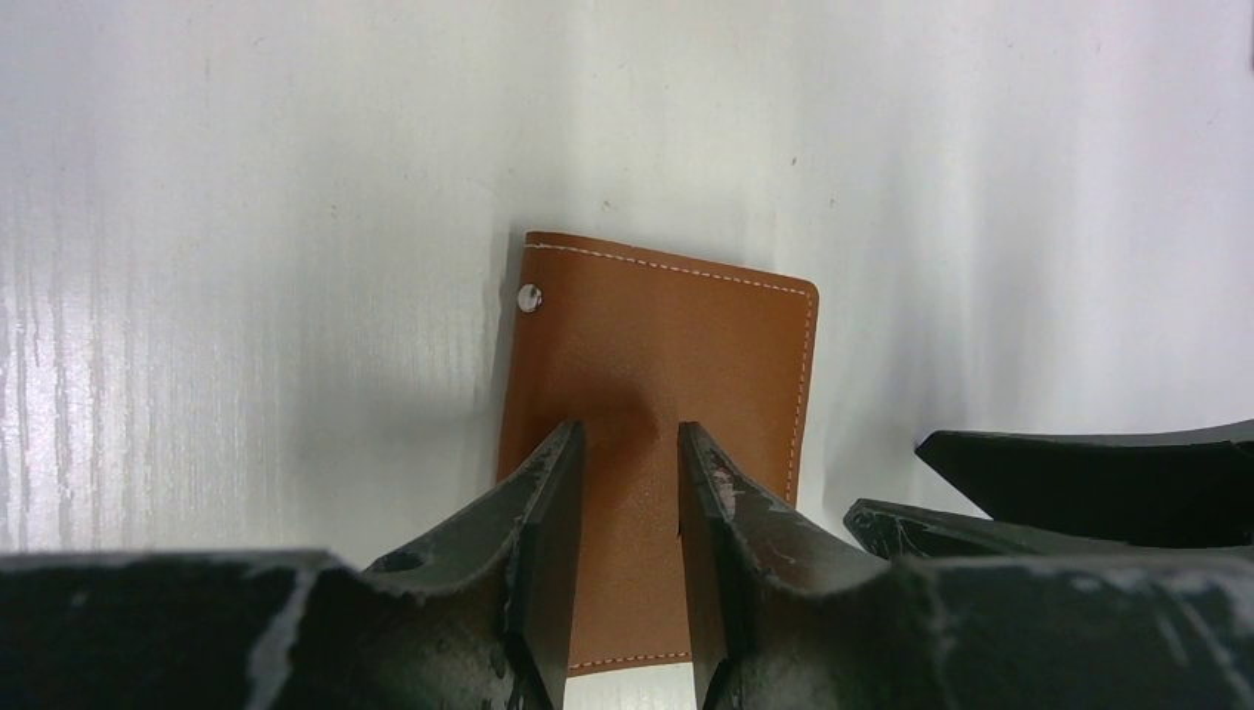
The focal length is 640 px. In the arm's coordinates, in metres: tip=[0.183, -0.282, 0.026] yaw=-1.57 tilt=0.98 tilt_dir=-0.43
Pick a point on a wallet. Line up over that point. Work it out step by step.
Wallet: at (664, 339)
Where the gripper would land: (616, 433)
Offset right in the picture ≈ 0.012 m
Offset up in the picture ≈ 0.022 m
Picture right, in the arm's axes = (cos(yaw), sin(yaw)) = (cos(-1.57), sin(-1.57)) = (0.001, -1.000)
Picture up, in the arm's axes = (-sin(yaw), cos(yaw)) = (1.000, 0.001)
Move = offset right · picture right + offset up · picture up = 0.012 · (0.001, -1.000) + 0.022 · (1.000, 0.001) = (0.022, -0.012) m
Target = tip + move = (0.183, -0.282) + (0.022, -0.012) = (0.205, -0.294) m
Distance to move = √(0.022² + (-0.012)²) = 0.025 m
Already lined up (within 0.02 m)? 0.025 ≥ 0.02, so no
